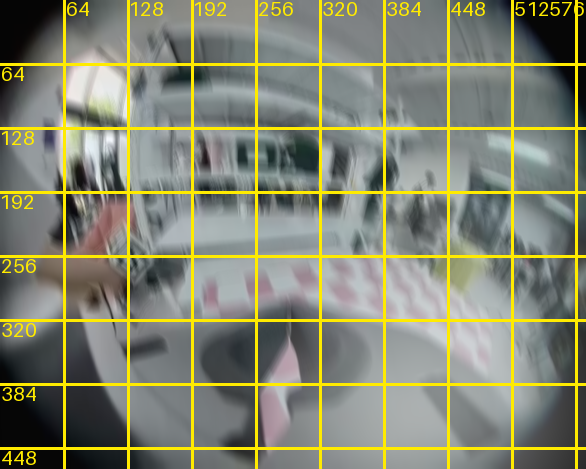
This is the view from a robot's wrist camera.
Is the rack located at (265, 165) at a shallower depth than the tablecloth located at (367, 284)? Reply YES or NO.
NO.
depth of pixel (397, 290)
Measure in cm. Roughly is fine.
35 cm.
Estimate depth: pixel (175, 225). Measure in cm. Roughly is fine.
83 cm.
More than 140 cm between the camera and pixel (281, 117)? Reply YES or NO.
NO.
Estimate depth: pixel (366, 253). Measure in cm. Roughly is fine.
56 cm.
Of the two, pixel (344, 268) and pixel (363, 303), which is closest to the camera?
Pixel (363, 303).
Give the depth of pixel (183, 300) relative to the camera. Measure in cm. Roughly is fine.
80 cm.
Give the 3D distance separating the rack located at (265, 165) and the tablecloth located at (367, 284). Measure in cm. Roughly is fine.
79 cm.
